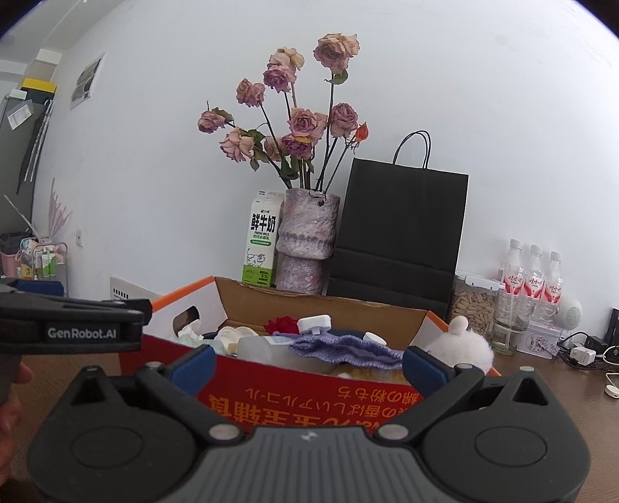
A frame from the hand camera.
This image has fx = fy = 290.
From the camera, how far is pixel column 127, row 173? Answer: Approx. 959mm
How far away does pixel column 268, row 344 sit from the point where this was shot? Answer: Approx. 222mm
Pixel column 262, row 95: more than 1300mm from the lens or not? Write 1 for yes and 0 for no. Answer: 0
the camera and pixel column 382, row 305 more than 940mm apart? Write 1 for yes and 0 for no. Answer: 0
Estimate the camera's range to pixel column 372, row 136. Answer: Approx. 641mm
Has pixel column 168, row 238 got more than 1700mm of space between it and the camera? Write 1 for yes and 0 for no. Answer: 0
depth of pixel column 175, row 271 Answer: Approx. 909mm
